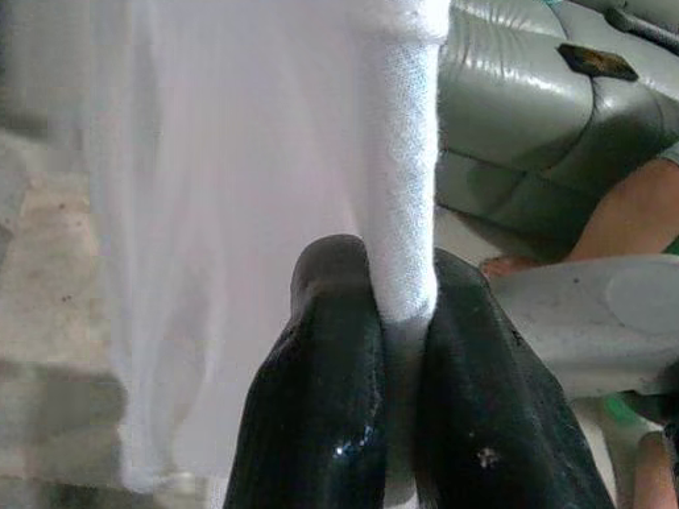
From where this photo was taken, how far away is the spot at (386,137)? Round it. It's roughly 6 centimeters from the lens.
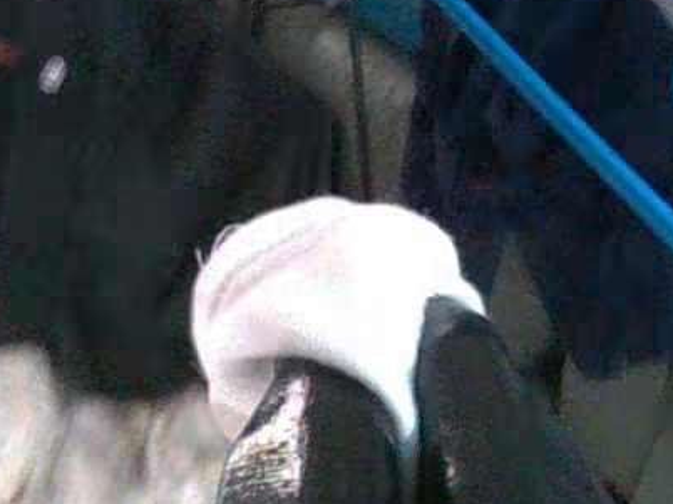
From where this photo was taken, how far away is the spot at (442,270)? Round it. It's roughly 8 centimeters from the lens.
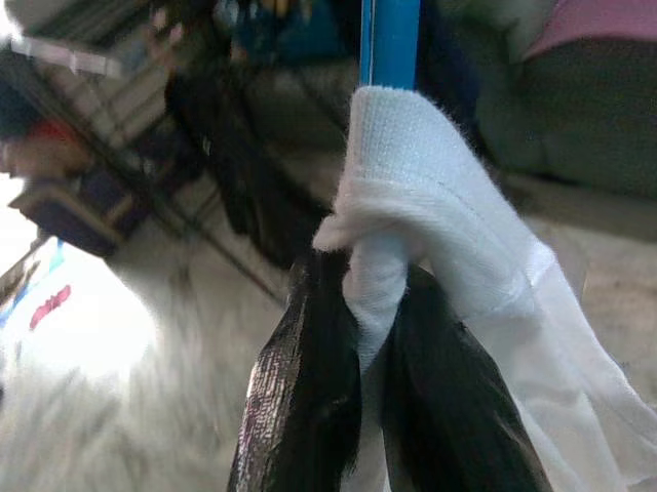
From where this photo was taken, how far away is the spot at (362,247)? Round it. It's roughly 7 centimeters from the lens.
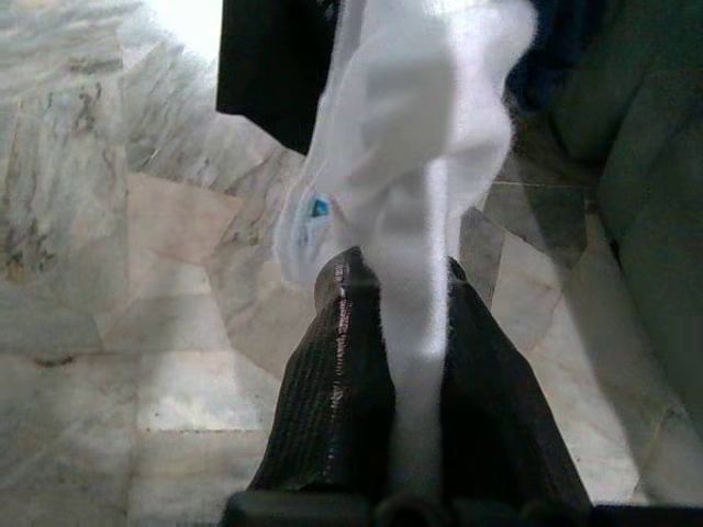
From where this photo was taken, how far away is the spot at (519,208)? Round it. It's roughly 102 centimeters from the lens.
